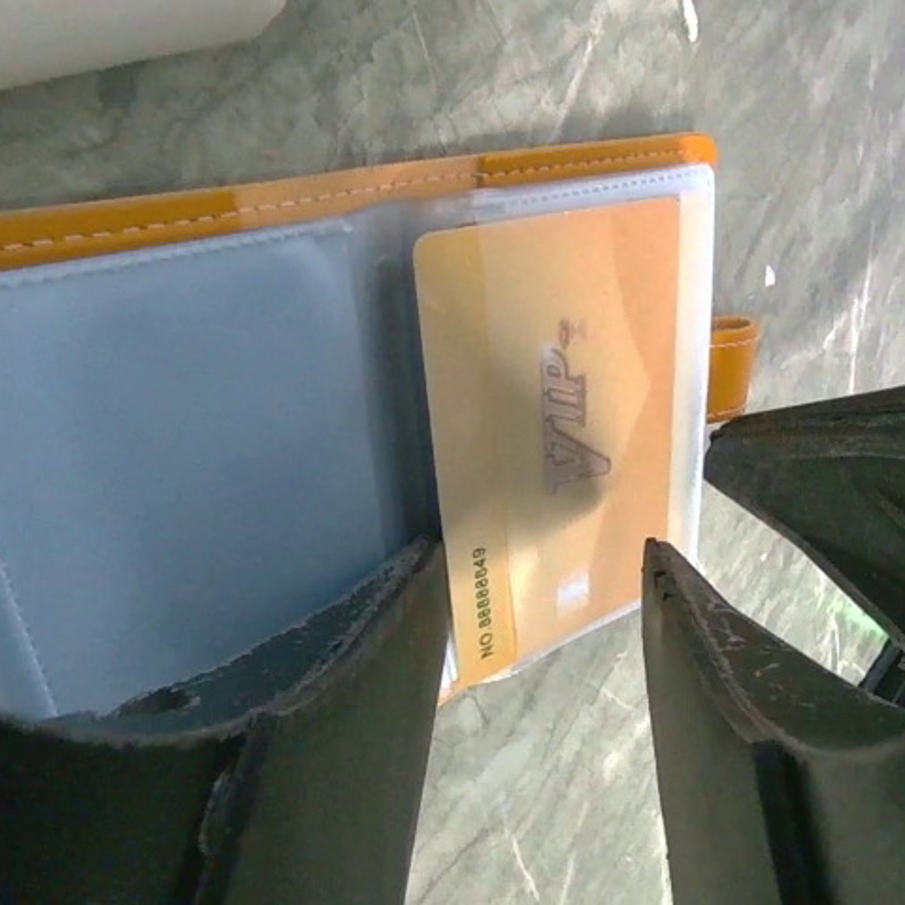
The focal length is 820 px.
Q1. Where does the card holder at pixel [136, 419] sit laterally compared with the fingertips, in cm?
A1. 5.0 centimeters left.

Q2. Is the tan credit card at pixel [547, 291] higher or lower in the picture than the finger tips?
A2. Higher.

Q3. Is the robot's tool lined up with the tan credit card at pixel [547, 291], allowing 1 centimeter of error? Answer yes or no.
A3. No.

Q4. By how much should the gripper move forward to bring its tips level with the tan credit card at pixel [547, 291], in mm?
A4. 32 millimeters.

